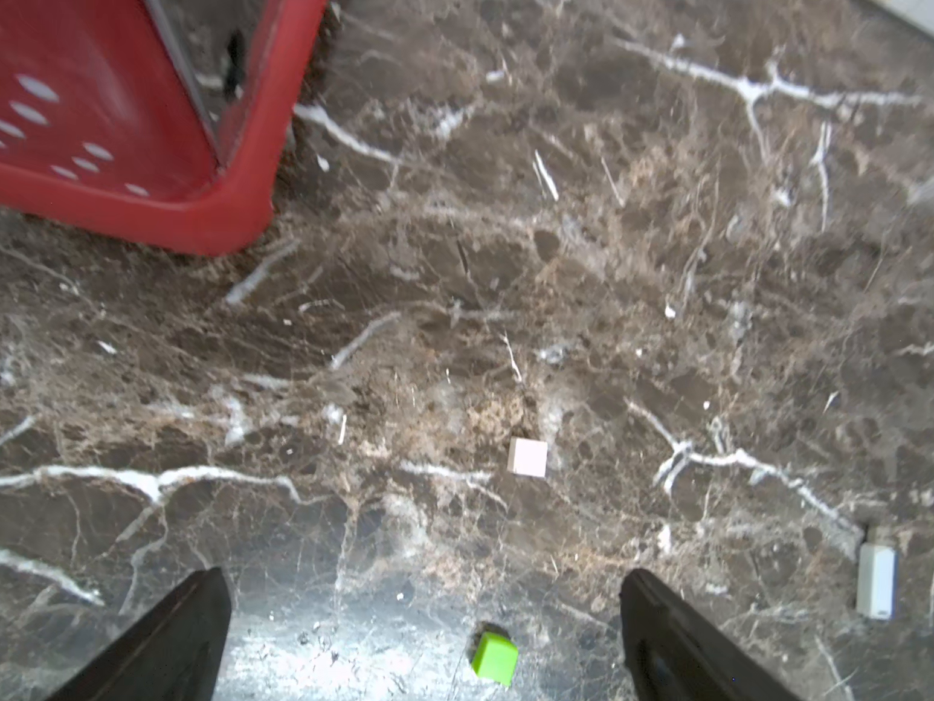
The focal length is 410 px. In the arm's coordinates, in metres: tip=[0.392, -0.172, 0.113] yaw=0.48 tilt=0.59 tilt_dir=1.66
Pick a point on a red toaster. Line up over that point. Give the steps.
Red toaster: at (51, 114)
Spot straight below the gripper: (366, 491)
Gap right in the image ≈ -0.087 m
Gap up in the image ≈ 0.106 m
Image right, in the arm's axes = (cos(yaw), sin(yaw)) = (cos(0.48), sin(0.48)) = (0.887, 0.462)
Image up, in the arm's axes = (-sin(yaw), cos(yaw)) = (-0.462, 0.887)
Move = gap right * image right + gap up * image up = -0.087 * (0.887, 0.462) + 0.106 * (-0.462, 0.887) = (-0.126, 0.054) m
Target = tip + move = (0.392, -0.172) + (-0.126, 0.054) = (0.266, -0.118) m
Distance to move = sqrt((-0.126)^2 + 0.054^2) = 0.137 m
Already lined up (within 0.02 m)? 0.137 >= 0.02, so no
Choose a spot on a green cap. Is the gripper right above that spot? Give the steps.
Green cap: at (495, 658)
Spot straight below the gripper: (366, 491)
Gap right in the image ≈ 0.063 m
Gap up in the image ≈ -0.077 m
Image right, in the arm's axes = (cos(yaw), sin(yaw)) = (cos(0.48), sin(0.48)) = (0.887, 0.462)
Image up, in the arm's axes = (-sin(yaw), cos(yaw)) = (-0.462, 0.887)
Move = gap right * image right + gap up * image up = 0.063 * (0.887, 0.462) + (-0.077) * (-0.462, 0.887) = (0.091, -0.039) m
Target = tip + move = (0.392, -0.172) + (0.091, -0.039) = (0.483, -0.211) m
Distance to move = sqrt(0.091^2 + (-0.039)^2) = 0.099 m
Lined up (within 0.02 m)? 0.099 >= 0.02, so no
